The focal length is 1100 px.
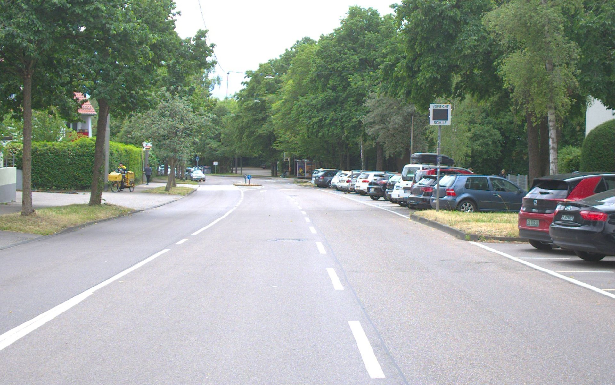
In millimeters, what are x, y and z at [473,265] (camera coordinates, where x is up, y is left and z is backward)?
(-1250, -2748, -17908)

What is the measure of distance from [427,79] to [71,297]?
26387 millimetres

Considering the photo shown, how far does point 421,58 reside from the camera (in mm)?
40071

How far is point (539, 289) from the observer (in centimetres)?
1435

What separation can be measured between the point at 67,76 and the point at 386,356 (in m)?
22.1

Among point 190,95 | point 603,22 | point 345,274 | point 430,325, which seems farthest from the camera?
point 190,95

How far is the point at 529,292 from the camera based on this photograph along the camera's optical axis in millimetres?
13917

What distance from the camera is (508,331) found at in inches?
414

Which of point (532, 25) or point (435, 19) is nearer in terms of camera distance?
point (532, 25)

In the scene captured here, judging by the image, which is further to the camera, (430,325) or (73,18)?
(73,18)

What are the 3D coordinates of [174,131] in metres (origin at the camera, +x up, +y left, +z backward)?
(3.29, 7.62, -63.66)

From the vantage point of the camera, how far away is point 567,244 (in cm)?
1805

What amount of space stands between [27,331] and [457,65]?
94.5 ft

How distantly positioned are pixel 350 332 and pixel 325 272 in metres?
5.99

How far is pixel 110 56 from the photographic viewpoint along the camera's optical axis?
113 ft

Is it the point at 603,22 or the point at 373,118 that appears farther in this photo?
the point at 373,118

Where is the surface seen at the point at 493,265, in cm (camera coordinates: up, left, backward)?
(-123, -304, -1776)

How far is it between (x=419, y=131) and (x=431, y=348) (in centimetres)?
6800

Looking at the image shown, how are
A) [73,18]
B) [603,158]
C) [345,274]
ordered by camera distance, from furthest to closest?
[603,158], [73,18], [345,274]

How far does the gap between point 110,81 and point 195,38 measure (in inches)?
177

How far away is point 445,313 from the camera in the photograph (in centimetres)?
1180

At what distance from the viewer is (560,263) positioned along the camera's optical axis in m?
18.4

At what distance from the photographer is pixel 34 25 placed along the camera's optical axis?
83.2ft
